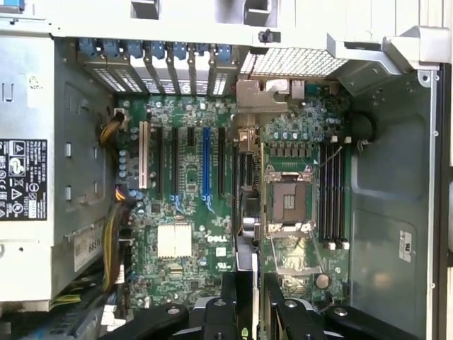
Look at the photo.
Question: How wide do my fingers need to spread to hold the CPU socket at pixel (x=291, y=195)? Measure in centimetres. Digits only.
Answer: 6.8

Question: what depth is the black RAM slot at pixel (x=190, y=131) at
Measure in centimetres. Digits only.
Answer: 36.8

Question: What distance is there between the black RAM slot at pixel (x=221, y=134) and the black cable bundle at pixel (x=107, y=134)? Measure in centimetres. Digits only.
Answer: 14.3

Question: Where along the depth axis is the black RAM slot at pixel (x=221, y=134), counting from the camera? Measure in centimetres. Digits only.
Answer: 37.2

